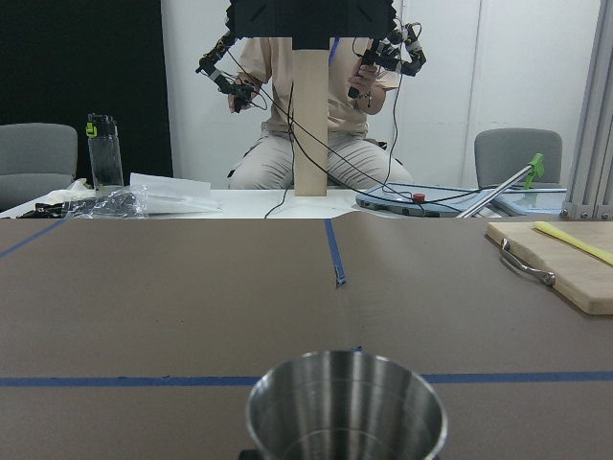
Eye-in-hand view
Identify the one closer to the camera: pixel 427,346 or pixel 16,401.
pixel 16,401
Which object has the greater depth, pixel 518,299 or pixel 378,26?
pixel 378,26
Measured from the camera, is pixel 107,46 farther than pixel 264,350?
yes
